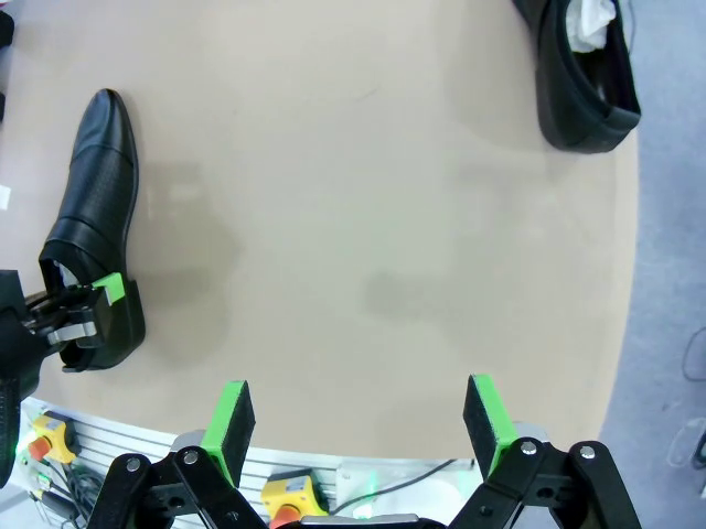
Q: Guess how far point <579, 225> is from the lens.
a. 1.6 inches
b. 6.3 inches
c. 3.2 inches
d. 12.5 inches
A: d
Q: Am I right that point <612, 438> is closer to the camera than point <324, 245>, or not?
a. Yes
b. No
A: b
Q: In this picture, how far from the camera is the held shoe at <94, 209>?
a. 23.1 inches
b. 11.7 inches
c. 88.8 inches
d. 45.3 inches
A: b
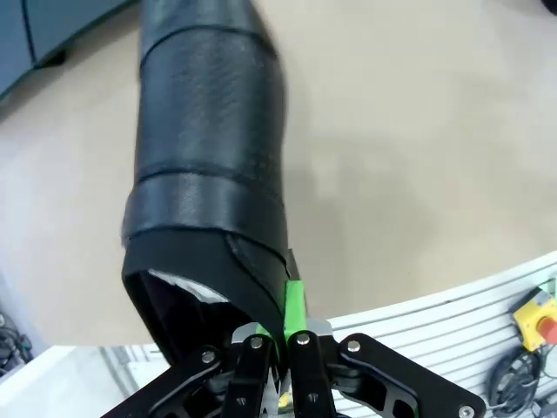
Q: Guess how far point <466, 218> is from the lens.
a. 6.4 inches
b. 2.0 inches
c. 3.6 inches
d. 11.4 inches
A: d
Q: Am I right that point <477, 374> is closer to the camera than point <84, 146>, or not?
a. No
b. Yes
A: a
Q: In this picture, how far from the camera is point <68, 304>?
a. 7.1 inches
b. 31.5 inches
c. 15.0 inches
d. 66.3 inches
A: c
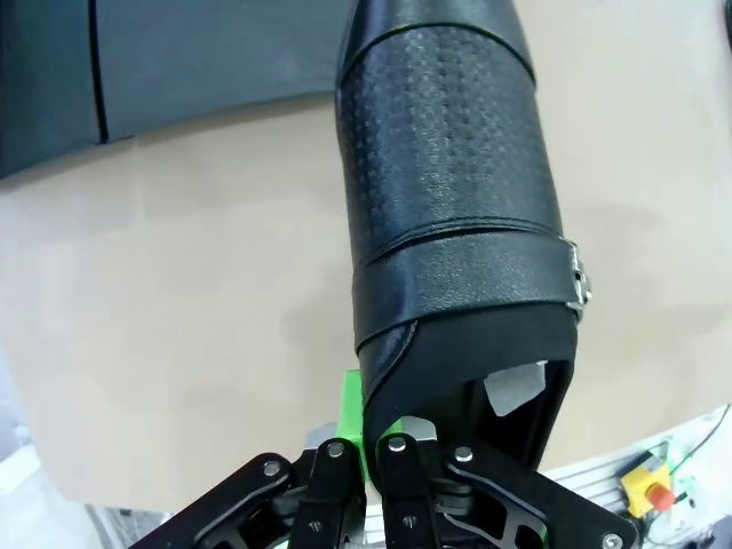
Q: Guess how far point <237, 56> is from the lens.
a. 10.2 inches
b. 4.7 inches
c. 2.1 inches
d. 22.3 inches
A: a
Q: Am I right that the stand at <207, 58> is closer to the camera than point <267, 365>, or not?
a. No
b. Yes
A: b
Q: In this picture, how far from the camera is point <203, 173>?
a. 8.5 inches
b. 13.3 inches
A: b
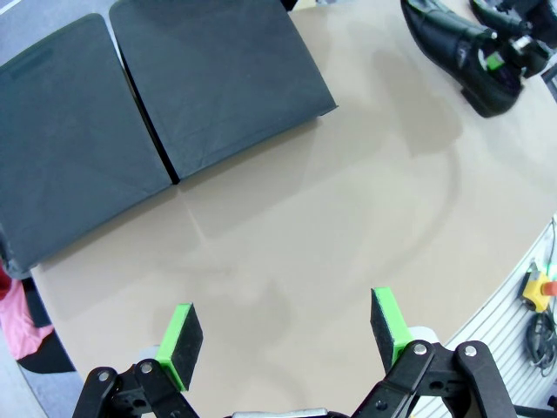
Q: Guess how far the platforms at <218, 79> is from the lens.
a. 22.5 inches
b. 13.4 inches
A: b
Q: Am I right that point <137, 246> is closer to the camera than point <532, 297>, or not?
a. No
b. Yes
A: b
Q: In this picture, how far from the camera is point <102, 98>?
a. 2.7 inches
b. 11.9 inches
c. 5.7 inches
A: b
